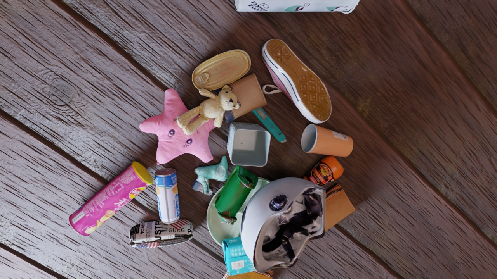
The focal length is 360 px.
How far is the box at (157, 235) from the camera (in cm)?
94.0
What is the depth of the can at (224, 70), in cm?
86.1
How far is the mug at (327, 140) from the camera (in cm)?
95.7
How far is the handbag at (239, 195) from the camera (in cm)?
89.0
